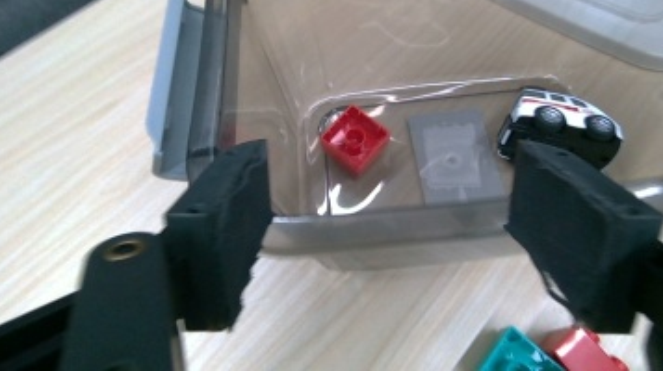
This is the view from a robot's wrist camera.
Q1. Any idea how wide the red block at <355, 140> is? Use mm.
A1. That'd be about 35 mm.

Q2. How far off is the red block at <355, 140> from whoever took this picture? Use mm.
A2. The camera is 257 mm from the red block at <355, 140>.

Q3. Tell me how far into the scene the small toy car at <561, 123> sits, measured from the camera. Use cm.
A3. That's 22.6 cm.

